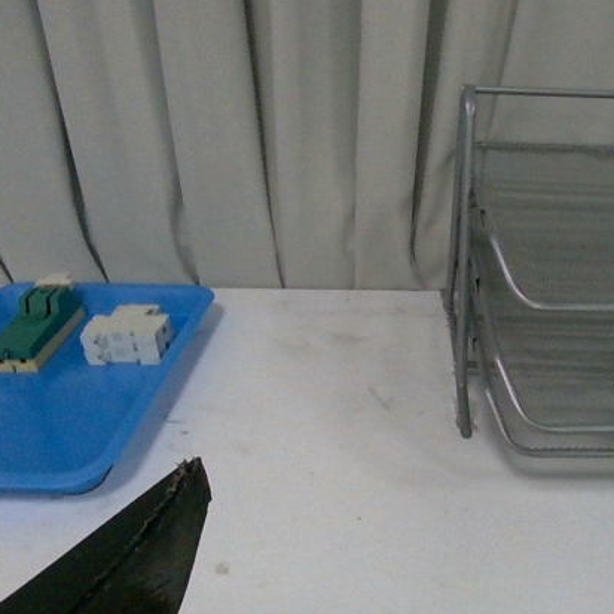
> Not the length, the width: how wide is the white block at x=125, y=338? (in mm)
87 mm
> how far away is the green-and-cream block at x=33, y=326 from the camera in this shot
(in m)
0.607 m
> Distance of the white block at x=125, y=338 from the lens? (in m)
0.588 m
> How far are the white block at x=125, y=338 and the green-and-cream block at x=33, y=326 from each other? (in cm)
10.7 cm
